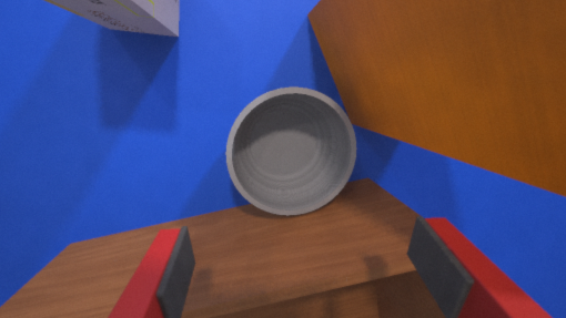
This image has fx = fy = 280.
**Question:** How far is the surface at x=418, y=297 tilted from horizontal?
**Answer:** 90°.

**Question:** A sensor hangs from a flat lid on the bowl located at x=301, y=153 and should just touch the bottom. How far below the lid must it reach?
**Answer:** 4.2 centimeters.

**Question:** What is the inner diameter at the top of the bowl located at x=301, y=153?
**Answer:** 8.0 centimeters.

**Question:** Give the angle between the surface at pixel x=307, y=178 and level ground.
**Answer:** 62°.

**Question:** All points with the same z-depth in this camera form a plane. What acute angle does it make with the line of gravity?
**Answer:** 73°.

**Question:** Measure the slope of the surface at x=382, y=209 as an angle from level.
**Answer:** 90°.

